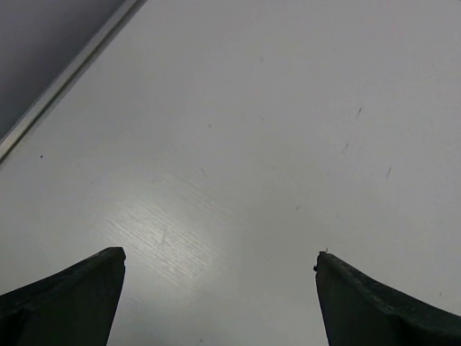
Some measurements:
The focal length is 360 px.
Distance from the fingertips to the metal edge strip @ 115,23: 39 cm.
